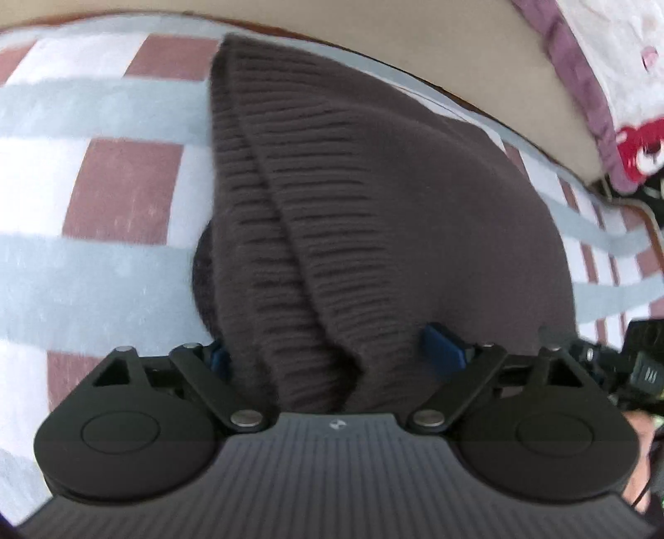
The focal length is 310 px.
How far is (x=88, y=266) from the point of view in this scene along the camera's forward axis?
0.138 meters

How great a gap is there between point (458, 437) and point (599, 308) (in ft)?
1.904

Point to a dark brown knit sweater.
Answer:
[374, 187]

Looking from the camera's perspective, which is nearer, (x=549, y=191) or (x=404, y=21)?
(x=404, y=21)

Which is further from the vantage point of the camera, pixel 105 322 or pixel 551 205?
pixel 551 205

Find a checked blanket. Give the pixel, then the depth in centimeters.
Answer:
[104,187], 15.3 centimeters

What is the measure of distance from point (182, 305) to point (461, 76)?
1.316ft

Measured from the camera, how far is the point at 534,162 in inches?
16.52

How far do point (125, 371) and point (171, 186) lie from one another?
135 mm

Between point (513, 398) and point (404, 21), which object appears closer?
point (513, 398)

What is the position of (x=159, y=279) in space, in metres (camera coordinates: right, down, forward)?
(-0.103, 0.008, 0.157)

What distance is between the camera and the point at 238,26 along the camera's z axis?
0.800 feet

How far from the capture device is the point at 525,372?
0.082 m

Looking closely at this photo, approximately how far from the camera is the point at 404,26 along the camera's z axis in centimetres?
26.2

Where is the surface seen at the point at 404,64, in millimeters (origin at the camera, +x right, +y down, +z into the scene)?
(81, -247, 314)

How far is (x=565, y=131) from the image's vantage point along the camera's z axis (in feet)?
1.268

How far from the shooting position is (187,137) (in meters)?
0.188

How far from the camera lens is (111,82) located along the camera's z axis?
0.169m

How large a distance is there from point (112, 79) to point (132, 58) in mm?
33
